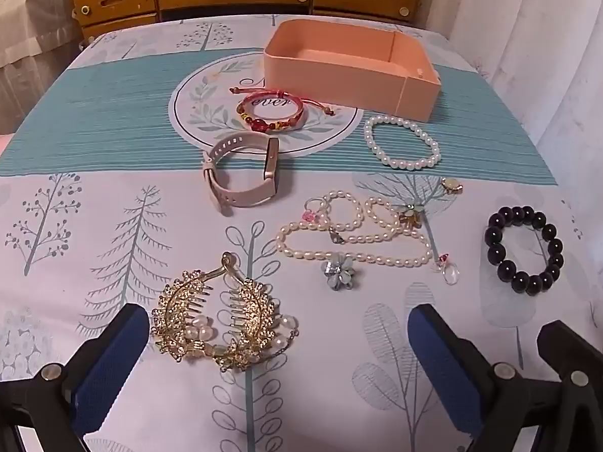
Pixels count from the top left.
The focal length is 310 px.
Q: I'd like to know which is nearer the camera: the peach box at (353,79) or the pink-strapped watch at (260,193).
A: The pink-strapped watch
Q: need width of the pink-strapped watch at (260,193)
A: 2.1 in
